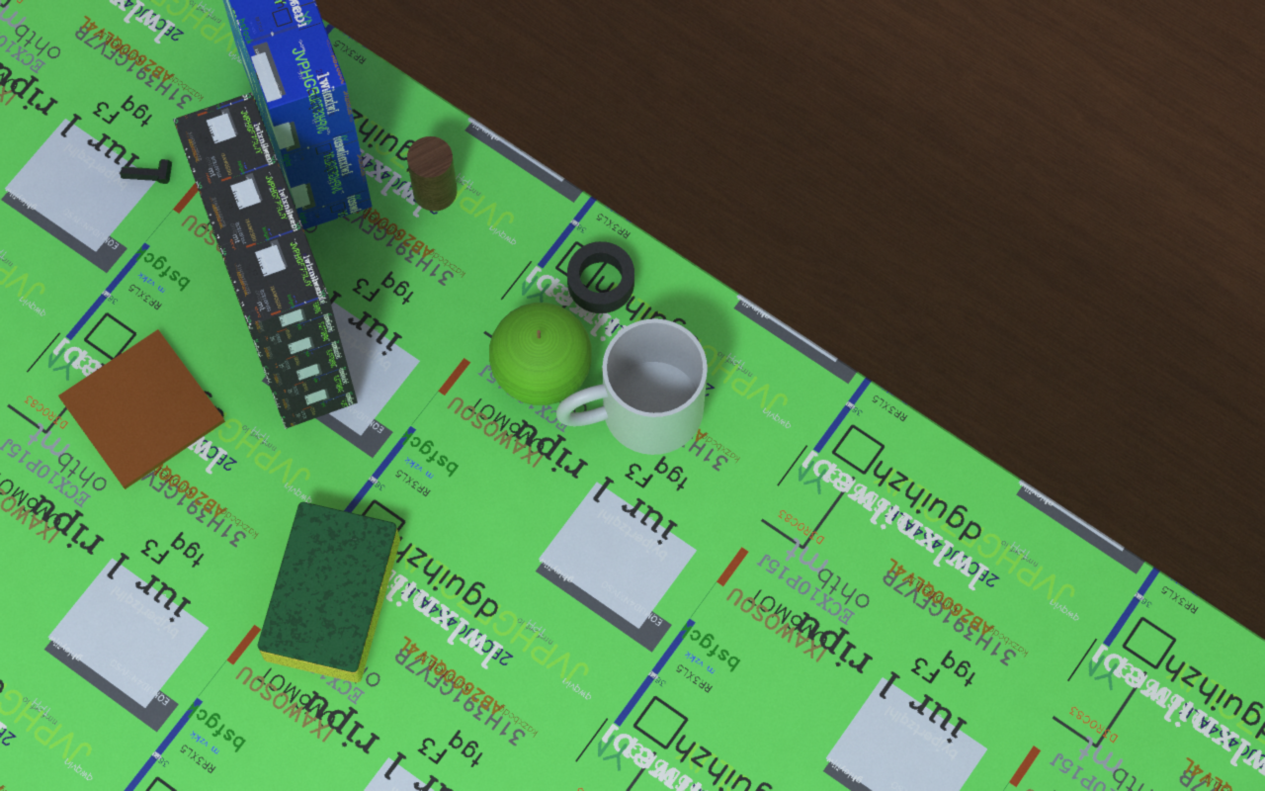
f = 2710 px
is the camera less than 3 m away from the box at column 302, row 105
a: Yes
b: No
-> a
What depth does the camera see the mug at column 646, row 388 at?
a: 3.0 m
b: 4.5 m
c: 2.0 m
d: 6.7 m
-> c
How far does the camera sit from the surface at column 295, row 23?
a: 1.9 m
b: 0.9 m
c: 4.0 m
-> a
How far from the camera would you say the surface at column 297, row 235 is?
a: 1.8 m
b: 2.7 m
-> a
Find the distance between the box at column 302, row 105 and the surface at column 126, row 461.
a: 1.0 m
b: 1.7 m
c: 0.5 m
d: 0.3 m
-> d
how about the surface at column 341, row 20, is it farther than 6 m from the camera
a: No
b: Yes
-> a
